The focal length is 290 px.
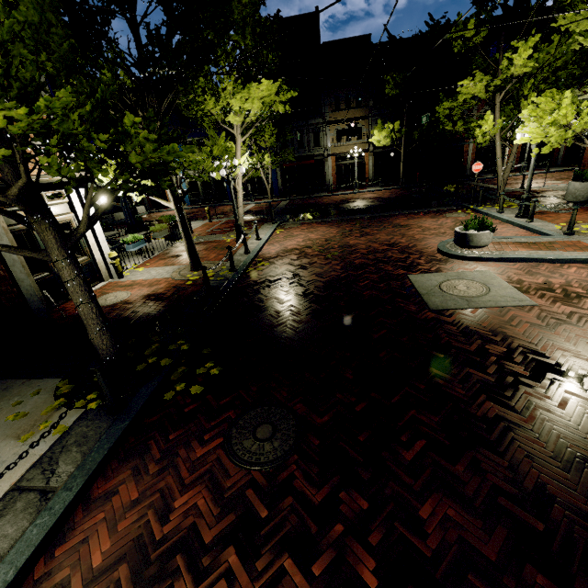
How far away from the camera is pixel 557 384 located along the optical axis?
403 centimetres

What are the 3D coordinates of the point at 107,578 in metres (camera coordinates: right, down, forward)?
(-1.66, 2.53, 2.62)

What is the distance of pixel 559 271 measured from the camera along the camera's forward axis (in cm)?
720

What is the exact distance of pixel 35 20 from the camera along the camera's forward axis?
9.50 feet

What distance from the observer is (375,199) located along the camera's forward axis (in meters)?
21.4

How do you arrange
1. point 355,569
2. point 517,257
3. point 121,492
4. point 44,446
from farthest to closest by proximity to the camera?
point 517,257 > point 44,446 > point 121,492 > point 355,569

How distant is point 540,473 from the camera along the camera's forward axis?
3006mm

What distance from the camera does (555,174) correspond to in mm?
22969

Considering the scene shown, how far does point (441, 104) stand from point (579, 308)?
36.6 feet

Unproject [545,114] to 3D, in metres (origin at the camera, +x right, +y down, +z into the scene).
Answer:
(7.31, -5.23, 8.55)

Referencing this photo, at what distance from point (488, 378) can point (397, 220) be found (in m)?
11.5

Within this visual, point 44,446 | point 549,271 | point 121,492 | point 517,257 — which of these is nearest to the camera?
point 121,492

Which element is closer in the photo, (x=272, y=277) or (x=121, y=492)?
(x=121, y=492)

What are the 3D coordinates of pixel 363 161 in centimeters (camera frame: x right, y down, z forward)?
(693, -1326, 2938)

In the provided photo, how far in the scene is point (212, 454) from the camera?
3645mm

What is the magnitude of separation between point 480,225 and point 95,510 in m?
10.3

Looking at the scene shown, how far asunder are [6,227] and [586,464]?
37.3 feet

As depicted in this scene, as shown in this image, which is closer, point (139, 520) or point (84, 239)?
point (139, 520)

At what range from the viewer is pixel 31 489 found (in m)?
3.33

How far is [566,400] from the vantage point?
12.4ft

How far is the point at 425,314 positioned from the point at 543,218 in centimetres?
931

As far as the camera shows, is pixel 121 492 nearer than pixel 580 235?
Yes

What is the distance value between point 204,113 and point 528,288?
12445 millimetres
